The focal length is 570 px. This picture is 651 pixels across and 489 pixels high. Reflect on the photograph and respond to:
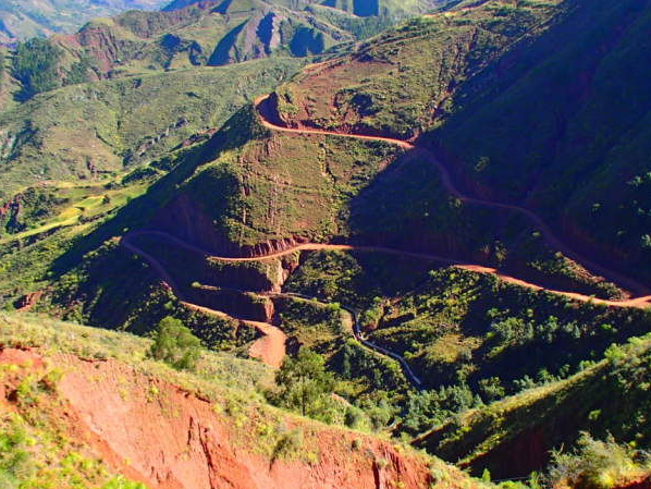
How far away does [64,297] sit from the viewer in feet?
247

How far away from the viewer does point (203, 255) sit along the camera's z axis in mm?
70998

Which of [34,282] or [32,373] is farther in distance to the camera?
[34,282]

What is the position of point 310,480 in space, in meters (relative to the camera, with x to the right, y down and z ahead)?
(-0.53, 9.35, 22.49)

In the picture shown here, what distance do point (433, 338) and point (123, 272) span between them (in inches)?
1635

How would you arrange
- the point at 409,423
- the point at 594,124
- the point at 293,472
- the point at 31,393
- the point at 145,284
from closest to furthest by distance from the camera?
the point at 31,393 < the point at 293,472 < the point at 409,423 < the point at 594,124 < the point at 145,284

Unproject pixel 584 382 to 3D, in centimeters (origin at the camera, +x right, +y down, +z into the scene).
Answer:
(1454, 778, 3031)

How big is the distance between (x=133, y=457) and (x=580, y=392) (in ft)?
74.8

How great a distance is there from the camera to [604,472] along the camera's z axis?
1097cm

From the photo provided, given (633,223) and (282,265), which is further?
(282,265)

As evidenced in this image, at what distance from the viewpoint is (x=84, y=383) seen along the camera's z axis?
20.0 metres

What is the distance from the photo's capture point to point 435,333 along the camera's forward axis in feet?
173

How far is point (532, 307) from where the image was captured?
161ft

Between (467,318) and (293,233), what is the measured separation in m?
24.4

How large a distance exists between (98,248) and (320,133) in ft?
109

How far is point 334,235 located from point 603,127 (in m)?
32.2

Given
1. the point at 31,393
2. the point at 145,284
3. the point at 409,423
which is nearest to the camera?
the point at 31,393

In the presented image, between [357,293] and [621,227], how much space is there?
27.3 metres

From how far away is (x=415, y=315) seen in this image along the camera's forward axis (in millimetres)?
56469

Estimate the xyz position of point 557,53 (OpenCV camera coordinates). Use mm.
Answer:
(29532, -24132, 70942)

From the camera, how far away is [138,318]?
6821 cm

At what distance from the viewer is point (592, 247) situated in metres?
51.1
